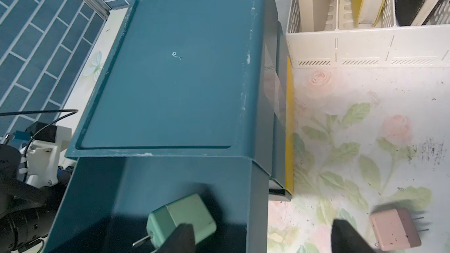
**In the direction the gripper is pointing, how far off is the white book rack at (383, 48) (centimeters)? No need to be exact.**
Approximately 30cm.

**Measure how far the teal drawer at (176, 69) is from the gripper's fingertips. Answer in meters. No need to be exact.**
0.17m in a straight line.

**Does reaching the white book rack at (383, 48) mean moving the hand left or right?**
Easy: right.

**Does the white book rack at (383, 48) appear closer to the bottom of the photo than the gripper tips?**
No.

